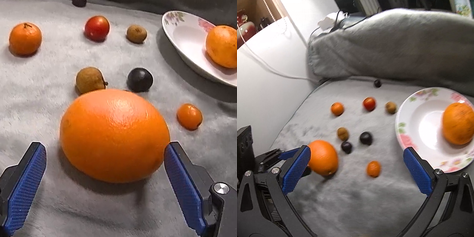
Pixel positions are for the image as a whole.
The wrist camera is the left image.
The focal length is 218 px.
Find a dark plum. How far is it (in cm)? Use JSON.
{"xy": [139, 80], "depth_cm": 22.4}
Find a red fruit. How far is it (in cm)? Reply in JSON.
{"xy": [97, 28], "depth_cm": 26.4}
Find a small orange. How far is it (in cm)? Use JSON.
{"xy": [189, 115], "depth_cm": 20.8}
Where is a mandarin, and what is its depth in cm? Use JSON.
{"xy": [24, 39], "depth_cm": 21.2}
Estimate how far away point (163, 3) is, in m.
0.373
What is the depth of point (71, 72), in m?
0.226
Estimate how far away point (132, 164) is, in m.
0.125
